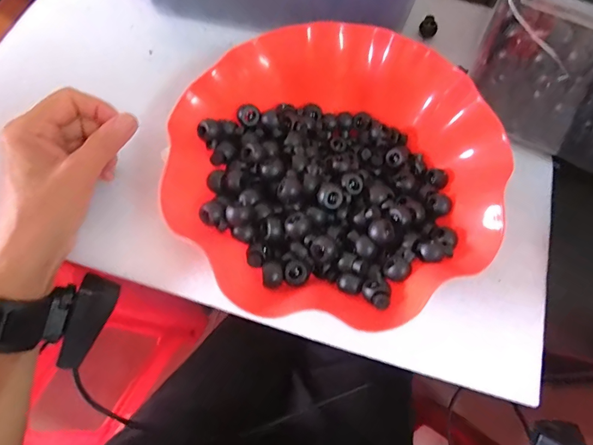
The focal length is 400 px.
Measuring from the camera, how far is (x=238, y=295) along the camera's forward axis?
0.772 feet

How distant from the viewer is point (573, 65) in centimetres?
24.4

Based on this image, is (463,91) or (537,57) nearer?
(537,57)

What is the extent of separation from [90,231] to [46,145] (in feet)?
0.249

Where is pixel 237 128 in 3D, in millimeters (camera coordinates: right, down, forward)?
(-43, -70, 300)

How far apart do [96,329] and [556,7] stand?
0.382m

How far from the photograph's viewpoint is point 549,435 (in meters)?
0.252

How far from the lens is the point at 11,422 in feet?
0.976

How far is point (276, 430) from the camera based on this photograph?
381mm

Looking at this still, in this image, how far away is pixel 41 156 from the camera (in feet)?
0.930

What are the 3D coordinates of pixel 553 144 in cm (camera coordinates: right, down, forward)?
(21.7, -6.6, 32.4)

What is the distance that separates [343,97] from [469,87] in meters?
0.100

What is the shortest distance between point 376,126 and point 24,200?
0.253 meters

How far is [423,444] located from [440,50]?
92.8 cm

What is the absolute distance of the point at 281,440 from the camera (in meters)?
0.366

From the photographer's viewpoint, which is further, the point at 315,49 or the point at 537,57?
the point at 315,49

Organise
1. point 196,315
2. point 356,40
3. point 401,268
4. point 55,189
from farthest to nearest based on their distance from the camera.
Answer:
point 196,315
point 356,40
point 55,189
point 401,268

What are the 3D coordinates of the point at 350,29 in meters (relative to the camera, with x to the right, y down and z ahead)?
(0.042, -0.150, 0.307)

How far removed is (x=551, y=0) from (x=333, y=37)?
0.154 metres

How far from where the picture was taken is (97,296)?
1.062 feet

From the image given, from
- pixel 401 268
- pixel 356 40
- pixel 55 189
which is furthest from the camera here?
pixel 356 40

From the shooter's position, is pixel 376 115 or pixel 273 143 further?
pixel 376 115

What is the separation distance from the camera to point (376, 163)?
12.33 inches
